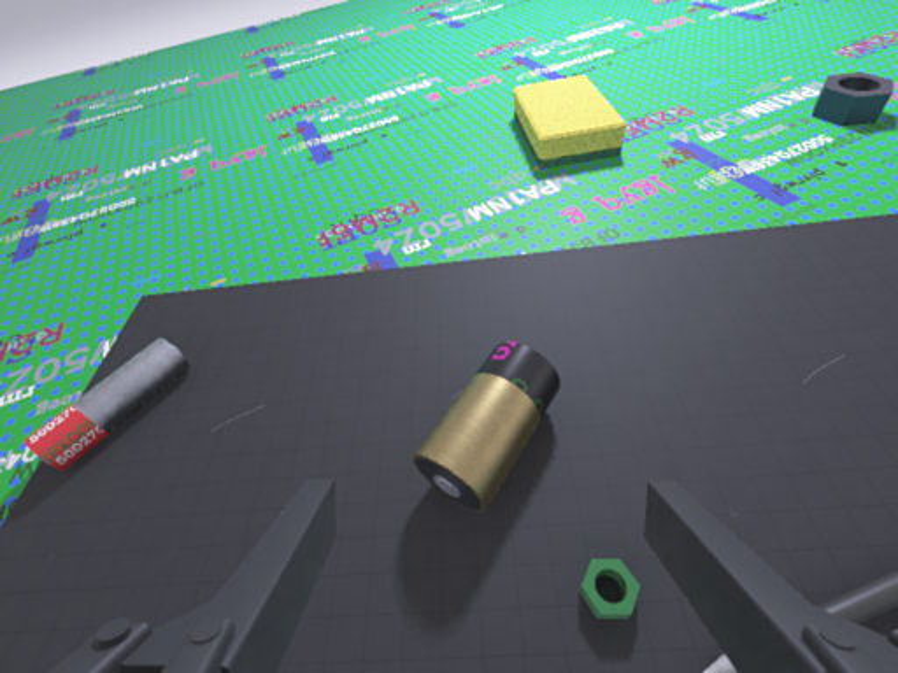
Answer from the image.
- sideways move to the nut at (853,104) (centimetres; use signs: + is right): 26.4
- wrist frame vert delta from the gripper's centerline to the nut at (853,104) (centimetres; count down as positive): -17.9
- the battery at (488,425) approach depth from the jaw tips (centimetres): 3.6
